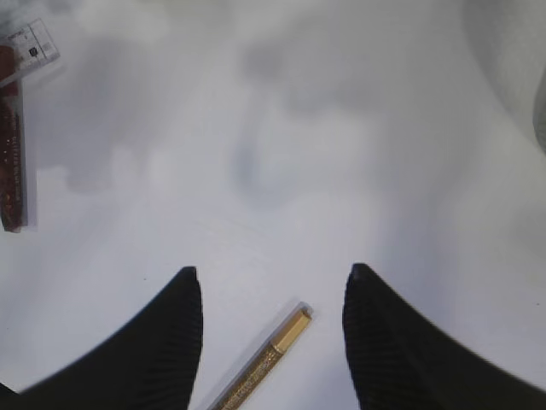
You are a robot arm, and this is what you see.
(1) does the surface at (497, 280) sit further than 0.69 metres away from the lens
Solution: no
